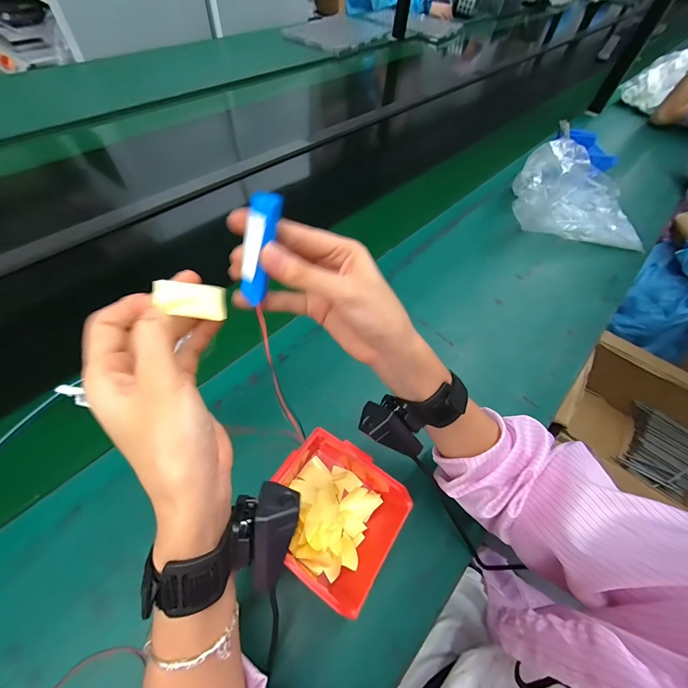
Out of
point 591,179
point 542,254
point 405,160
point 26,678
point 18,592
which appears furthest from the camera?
point 405,160

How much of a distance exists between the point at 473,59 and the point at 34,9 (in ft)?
7.241

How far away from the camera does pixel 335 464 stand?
394mm

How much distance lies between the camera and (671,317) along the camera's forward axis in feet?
2.697

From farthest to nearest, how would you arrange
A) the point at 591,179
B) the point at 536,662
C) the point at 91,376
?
the point at 591,179 → the point at 536,662 → the point at 91,376

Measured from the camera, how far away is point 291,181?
7.099 feet

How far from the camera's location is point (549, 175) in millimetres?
672

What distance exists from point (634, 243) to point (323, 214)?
192.5 centimetres

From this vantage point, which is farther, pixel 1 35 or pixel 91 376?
pixel 1 35

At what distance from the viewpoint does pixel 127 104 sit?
1.264 m

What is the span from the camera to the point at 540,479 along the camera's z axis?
0.302 metres

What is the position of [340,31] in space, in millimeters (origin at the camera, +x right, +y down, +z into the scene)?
(-16, -1312, 1353)

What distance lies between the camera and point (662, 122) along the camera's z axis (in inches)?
39.69

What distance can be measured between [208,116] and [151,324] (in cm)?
172.9

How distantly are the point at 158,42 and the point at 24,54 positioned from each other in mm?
427

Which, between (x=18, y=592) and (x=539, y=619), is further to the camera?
(x=18, y=592)

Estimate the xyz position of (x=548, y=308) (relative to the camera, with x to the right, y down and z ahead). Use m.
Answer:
(0.360, -0.062, 0.559)

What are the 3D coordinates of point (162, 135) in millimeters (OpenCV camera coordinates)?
(-821, -937, 1440)

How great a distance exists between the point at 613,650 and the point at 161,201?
0.937 m

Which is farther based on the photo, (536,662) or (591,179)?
(591,179)

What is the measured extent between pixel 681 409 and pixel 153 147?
6.830 ft

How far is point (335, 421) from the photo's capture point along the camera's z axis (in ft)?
1.519

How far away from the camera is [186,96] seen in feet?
4.488
